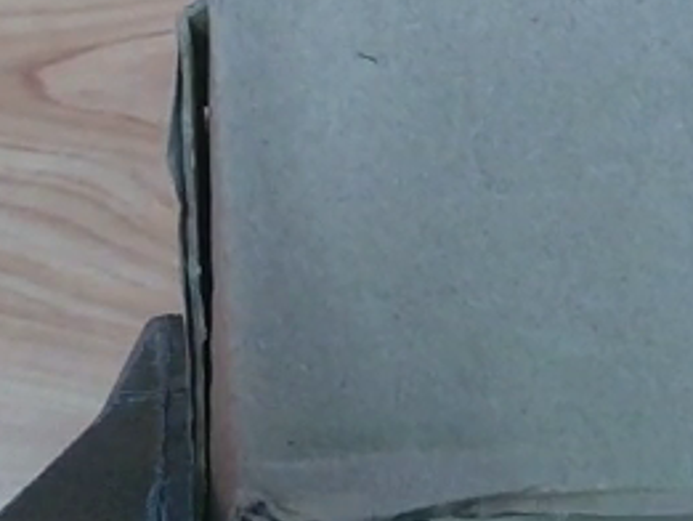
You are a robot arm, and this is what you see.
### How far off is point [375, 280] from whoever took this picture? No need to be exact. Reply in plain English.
The distance from the camera to point [375, 280] comes out to 9 cm.

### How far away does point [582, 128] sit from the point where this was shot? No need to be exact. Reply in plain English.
Point [582, 128] lies at roughly 10 cm from the camera.

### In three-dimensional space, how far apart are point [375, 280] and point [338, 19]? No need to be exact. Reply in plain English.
The actual distance between point [375, 280] and point [338, 19] is close to 2 cm.

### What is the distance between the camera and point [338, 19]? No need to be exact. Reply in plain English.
The estimated depth of point [338, 19] from the camera is 10 cm.

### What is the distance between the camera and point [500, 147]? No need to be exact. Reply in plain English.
In camera coordinates, point [500, 147] has a depth of 10 cm.

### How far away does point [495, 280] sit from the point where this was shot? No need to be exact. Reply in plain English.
From the viewpoint of this photo, point [495, 280] is 9 cm away.

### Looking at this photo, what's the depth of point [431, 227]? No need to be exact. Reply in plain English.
Looking through the camera, point [431, 227] is about 9 cm away.

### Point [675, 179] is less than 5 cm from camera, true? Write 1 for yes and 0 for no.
0

